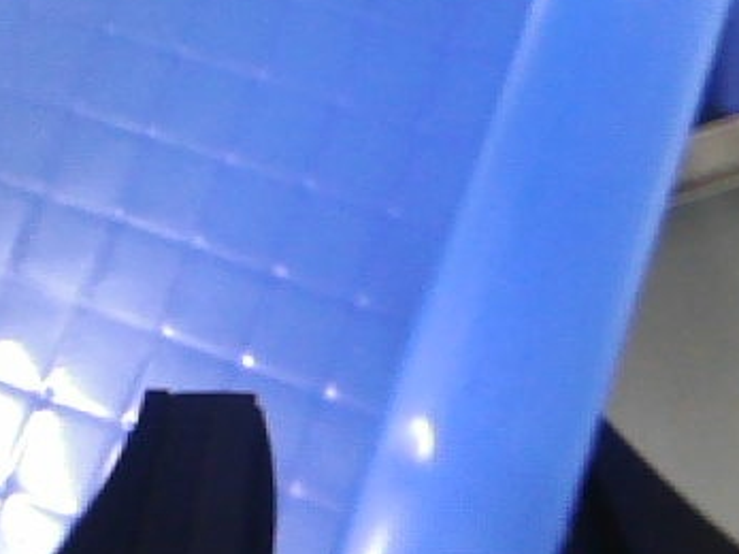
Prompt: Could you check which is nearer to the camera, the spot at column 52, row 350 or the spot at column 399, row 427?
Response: The spot at column 399, row 427 is nearer.

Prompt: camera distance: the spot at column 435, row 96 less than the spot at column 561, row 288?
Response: No.

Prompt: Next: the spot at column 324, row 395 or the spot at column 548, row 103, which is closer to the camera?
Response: The spot at column 548, row 103 is nearer the lens.

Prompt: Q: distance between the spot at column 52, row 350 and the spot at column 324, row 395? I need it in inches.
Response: That's roughly 2.6 inches.

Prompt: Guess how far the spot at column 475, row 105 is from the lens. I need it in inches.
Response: Close to 9.8 inches.

